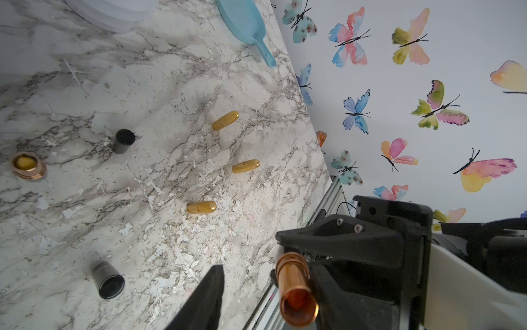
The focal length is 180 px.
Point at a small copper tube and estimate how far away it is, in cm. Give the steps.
Position in the image: (299, 305)
Edge pixels: (279, 293), (309, 286)
Size in the image = √((309 - 279)² + (293 - 286)²) = 31 px
Physical size ≈ 1.5 cm
Depth = focal length · physical size / size in the image = 180 · 1.5 / 31 = 8.7 cm
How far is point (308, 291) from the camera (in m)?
0.094
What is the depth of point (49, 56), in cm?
22.3
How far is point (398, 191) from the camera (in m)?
0.691
